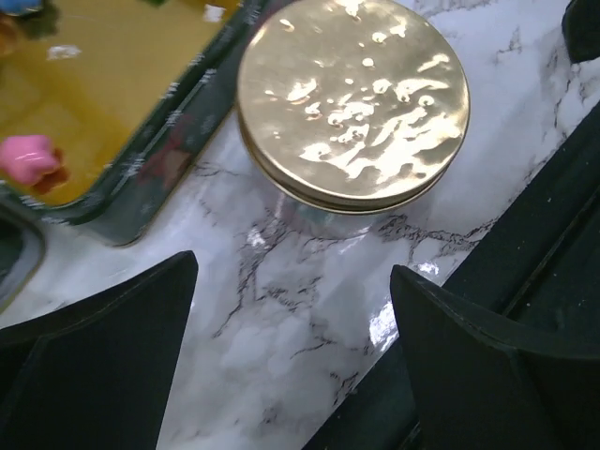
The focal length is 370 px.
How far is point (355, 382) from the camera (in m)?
0.164
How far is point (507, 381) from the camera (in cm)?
6.7
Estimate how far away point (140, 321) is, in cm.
10.3
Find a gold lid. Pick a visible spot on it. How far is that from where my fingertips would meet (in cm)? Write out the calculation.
Where the fingertips would meet: at (286, 275), depth ~ 14.9 cm
Gold lid: at (352, 91), depth ~ 12.5 cm
Forward = object depth - fingertip depth = 12.5 - 14.9 = -2.4 cm
Right of the fingertips ~ 2.4 cm
Down from the fingertips ~ -6.6 cm
Distance = sqrt(forward**2 + right**2 + down**2) = sqrt((-2.4)**2 + 2.4**2 + (-6.6)**2) = 7.4 cm
